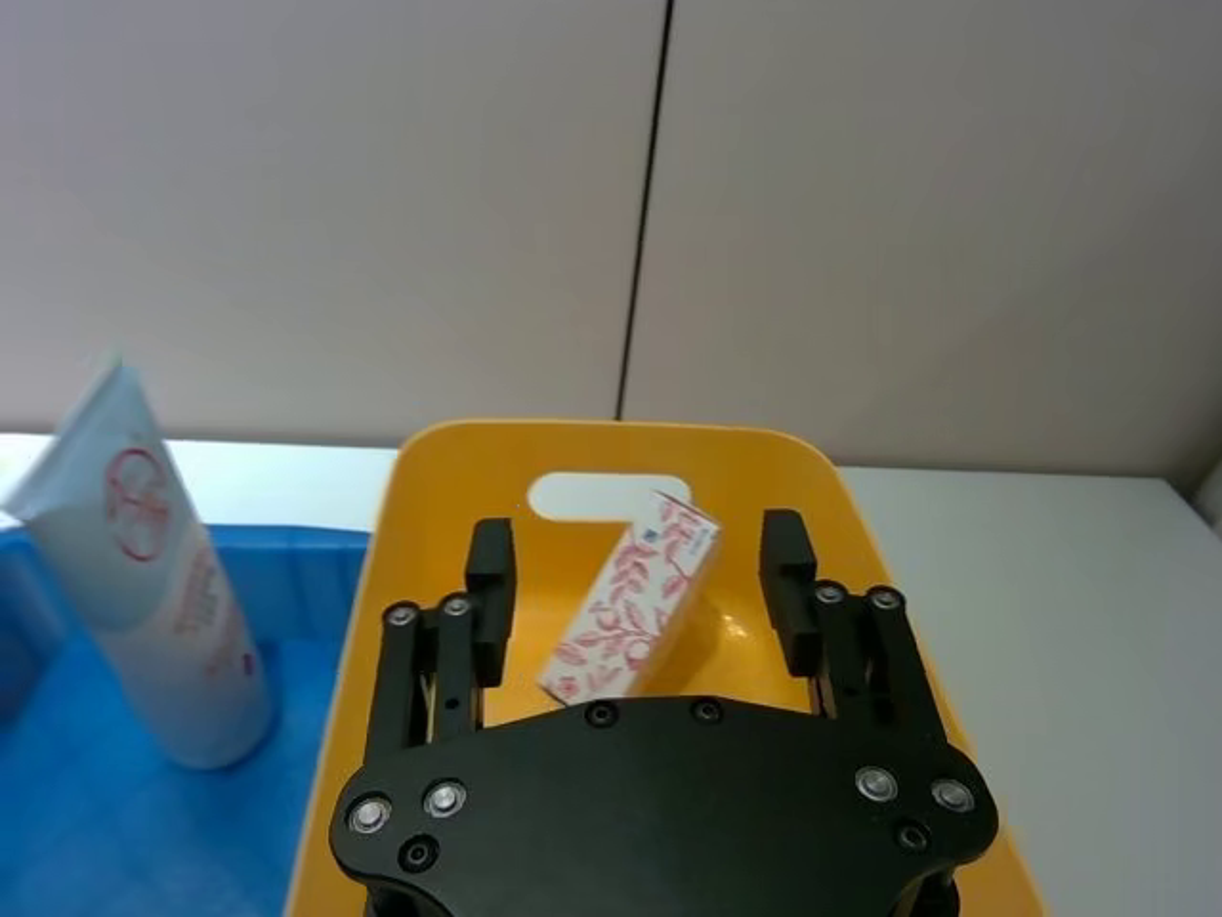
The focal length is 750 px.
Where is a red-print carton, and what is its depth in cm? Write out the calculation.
Pixel: (621, 631)
Edge pixels: (594, 585), (673, 631)
Size in pixels = √((673 − 594)² + (631 − 585)²) = 91 px
True size ≈ 3.9 cm
Distance from the camera = focal length × true size ÷ size in pixels = 750 × 3.9 ÷ 91 = 32.1 cm
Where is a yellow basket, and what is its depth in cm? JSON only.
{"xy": [461, 476], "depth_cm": 34.1}
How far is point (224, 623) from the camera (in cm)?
29.1
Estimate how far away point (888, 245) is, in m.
0.444
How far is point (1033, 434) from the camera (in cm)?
53.8
